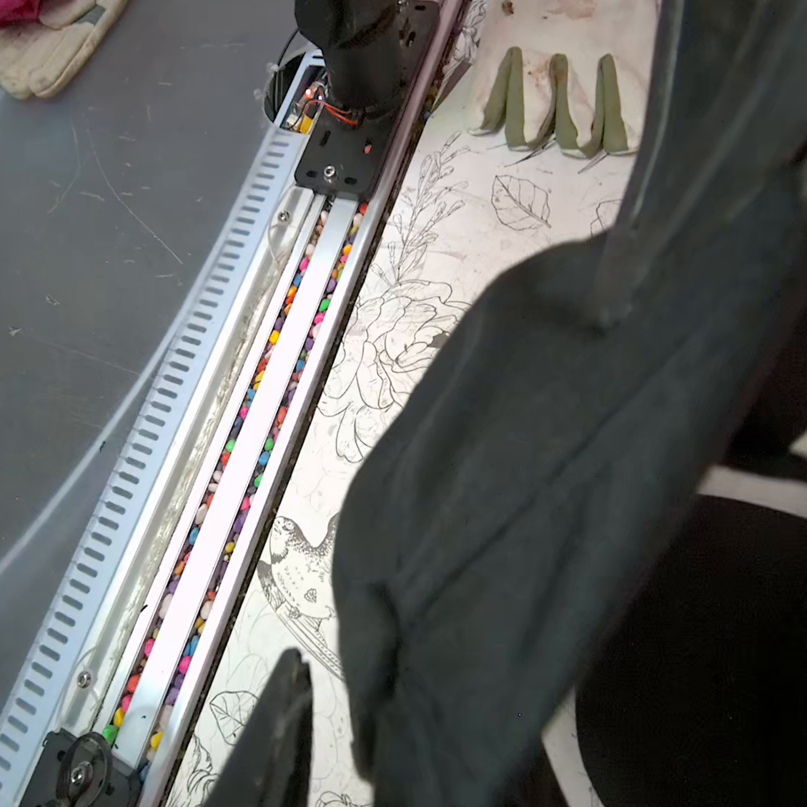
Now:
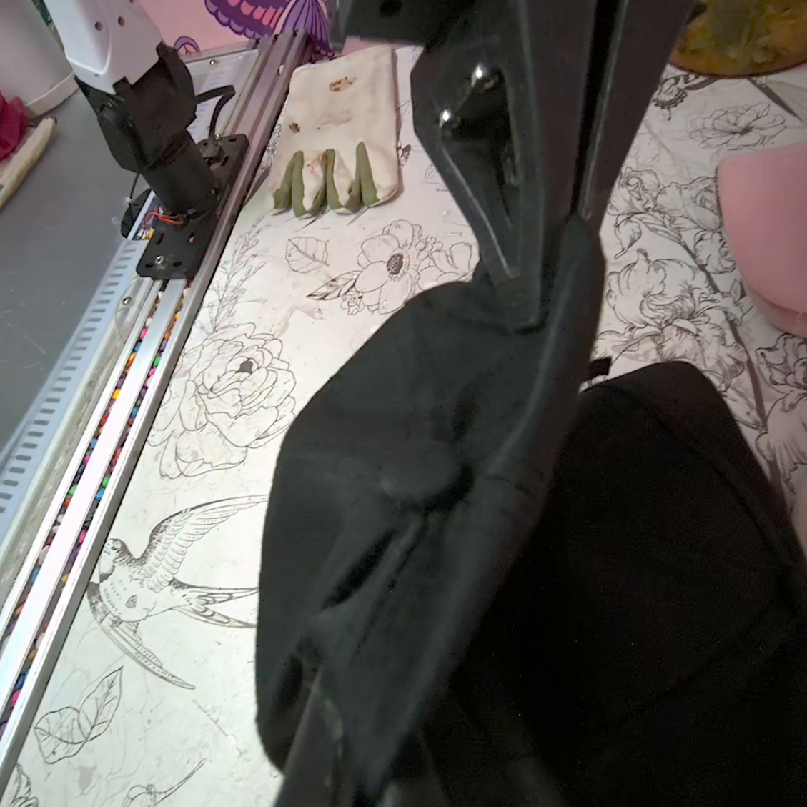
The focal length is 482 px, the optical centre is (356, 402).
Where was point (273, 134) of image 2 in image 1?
[470, 8]
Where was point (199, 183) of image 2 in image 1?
[388, 72]
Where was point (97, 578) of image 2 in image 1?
[268, 558]
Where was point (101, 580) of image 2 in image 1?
[273, 562]
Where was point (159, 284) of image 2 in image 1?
[322, 201]
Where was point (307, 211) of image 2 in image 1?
[526, 143]
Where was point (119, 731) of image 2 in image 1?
hidden
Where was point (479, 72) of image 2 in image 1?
out of view
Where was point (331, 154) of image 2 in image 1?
[561, 62]
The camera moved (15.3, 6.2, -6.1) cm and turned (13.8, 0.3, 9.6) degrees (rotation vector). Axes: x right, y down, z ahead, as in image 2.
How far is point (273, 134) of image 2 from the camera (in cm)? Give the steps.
Match in image 1: (470, 8)
Lens distortion: small, but non-square pixels can throw off triangulation
Estimated depth ≈ 57.4 cm
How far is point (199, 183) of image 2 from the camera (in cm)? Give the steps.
Match in image 1: (388, 72)
Lens distortion: small, but non-square pixels can throw off triangulation
Estimated depth ≈ 49.7 cm
